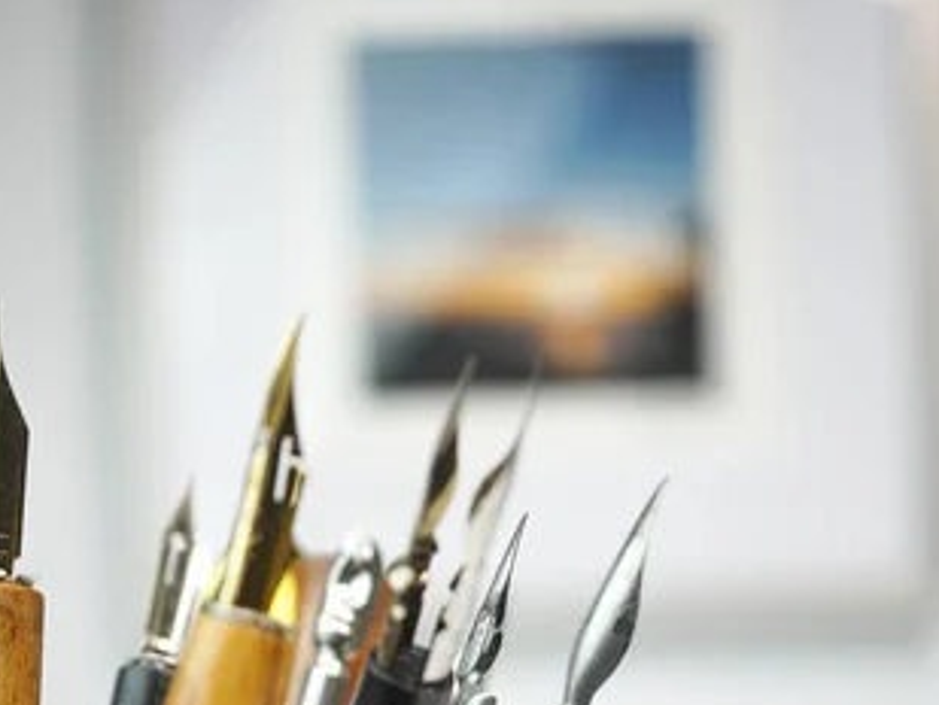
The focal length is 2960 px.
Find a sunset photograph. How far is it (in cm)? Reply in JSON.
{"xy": [536, 208], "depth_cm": 128.4}
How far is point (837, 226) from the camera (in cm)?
129.5
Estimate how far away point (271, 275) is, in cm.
129.4
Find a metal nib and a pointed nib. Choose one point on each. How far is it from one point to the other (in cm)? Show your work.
Metal nib: at (423, 533), depth ≈ 30.6 cm
Pointed nib: at (268, 499), depth ≈ 30.0 cm
Offset in the image plane ≈ 1.6 cm
Depth offset = 30.6 − 30.0 = 0.6 cm
Distance = √(offset in the image plane² + depth offset²) = √(1.6² + 0.6²) = 1.7 cm
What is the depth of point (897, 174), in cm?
129.5
